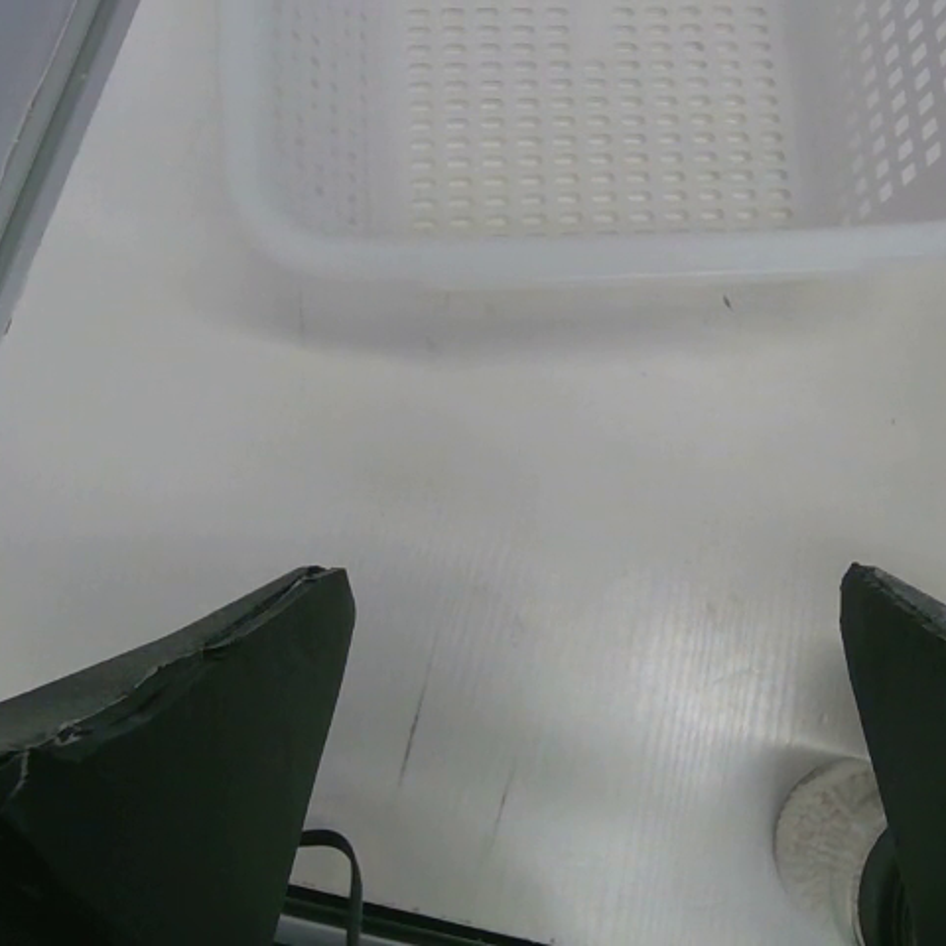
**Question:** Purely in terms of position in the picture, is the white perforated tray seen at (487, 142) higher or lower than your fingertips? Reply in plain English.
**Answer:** In the picture, the white perforated tray seen at (487, 142) appears higher than the fingertips.

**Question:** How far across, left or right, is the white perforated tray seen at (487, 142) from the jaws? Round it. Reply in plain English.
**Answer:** The left/right displacement of the white perforated tray relative to the tool tip is 5 cm to the left.

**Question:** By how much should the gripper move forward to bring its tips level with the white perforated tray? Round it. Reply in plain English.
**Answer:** The remaining forward travel before the fingers are even with the white perforated tray is 28 cm.

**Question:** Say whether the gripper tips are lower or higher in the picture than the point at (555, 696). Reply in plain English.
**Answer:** The gripper tips are higher in the picture.

